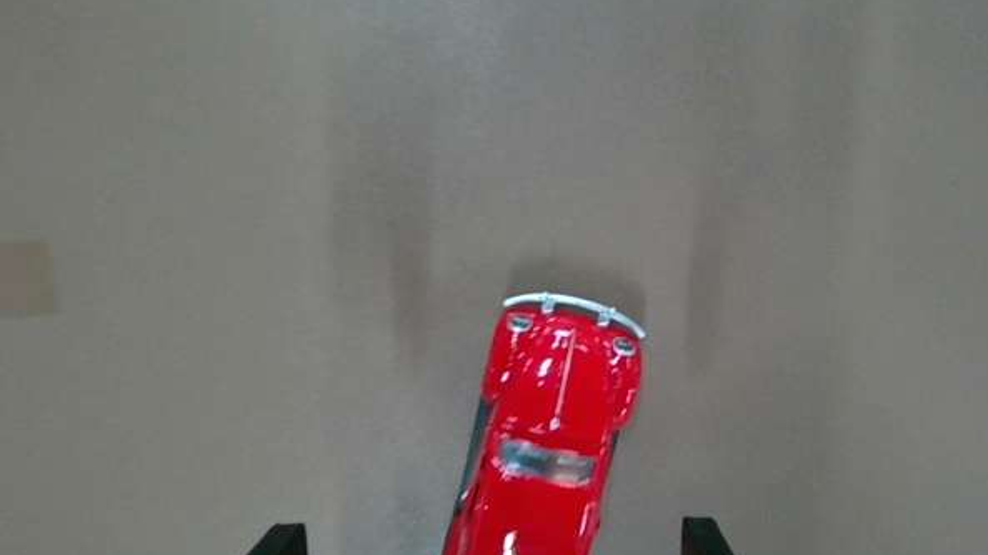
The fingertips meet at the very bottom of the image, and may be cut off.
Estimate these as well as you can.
In the pointing direction, the distance still to close between the jaws and the toy at pixel (560, 384) is 1.6cm.
Centering the claw on the toy at pixel (560, 384) means moving it 1.6cm to the right and 3.5cm up.
